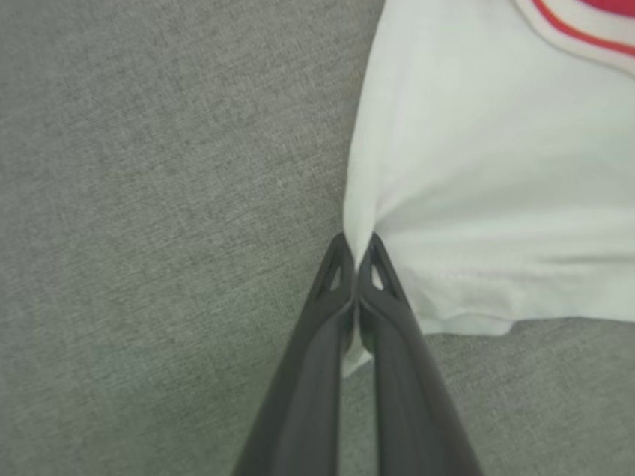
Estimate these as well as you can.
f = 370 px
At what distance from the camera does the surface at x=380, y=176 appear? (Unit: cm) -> 10.7 centimetres.
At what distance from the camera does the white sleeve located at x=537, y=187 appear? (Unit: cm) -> 10.5 centimetres.
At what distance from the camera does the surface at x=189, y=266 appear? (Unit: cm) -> 11.5 centimetres.
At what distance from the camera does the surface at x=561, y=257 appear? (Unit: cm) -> 10.6 centimetres.
